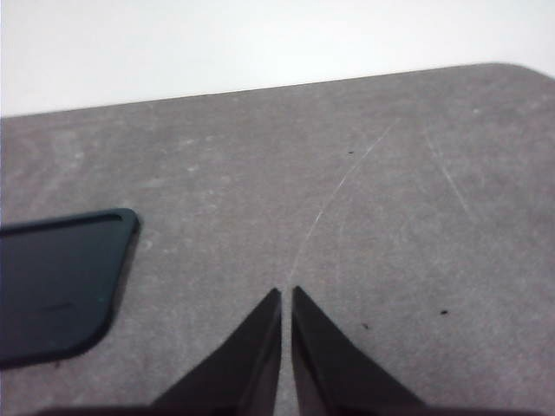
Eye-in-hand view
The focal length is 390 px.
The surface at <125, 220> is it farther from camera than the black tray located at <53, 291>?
yes
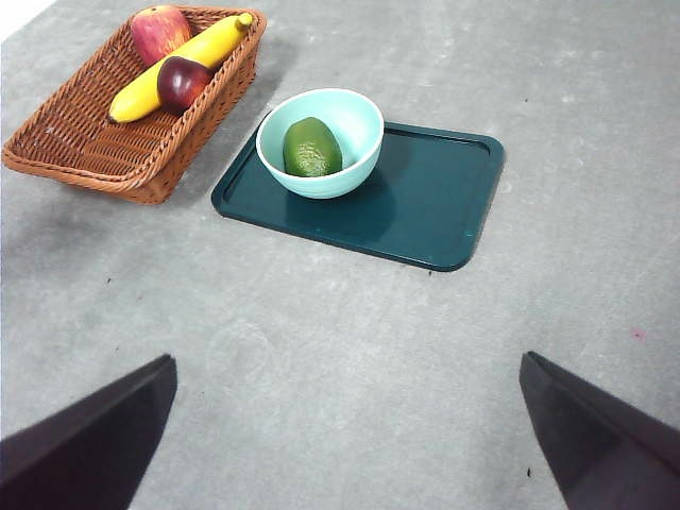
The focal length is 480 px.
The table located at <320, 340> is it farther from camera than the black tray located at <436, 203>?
no
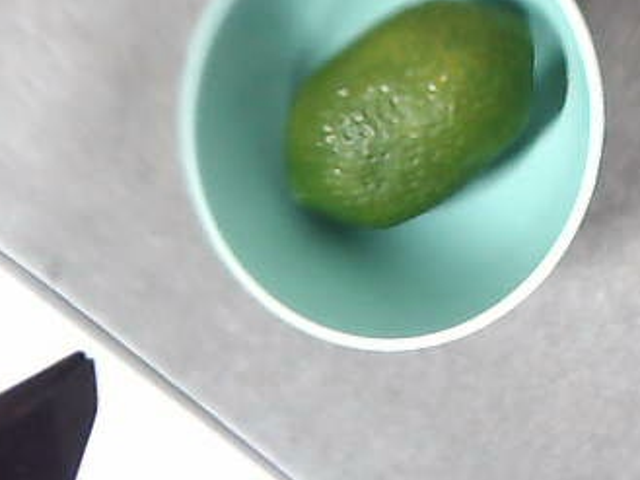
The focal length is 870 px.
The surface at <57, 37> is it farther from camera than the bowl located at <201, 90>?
yes
